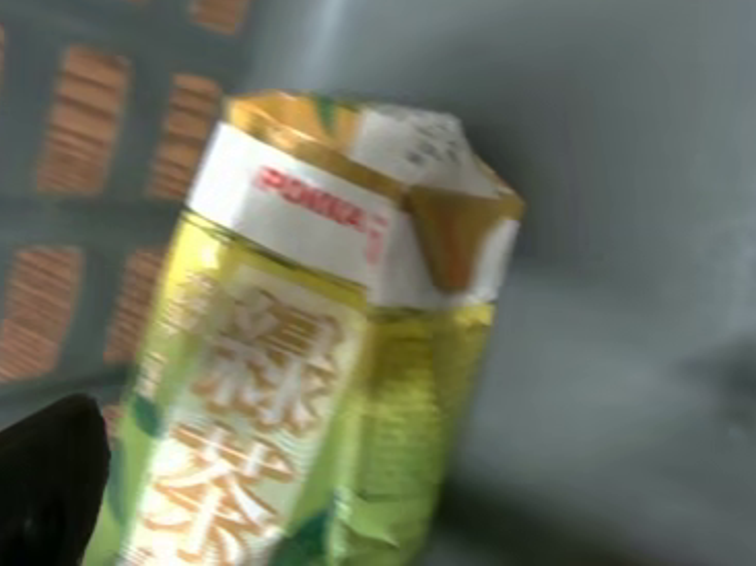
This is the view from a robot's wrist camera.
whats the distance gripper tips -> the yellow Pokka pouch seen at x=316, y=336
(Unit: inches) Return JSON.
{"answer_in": 1.2}

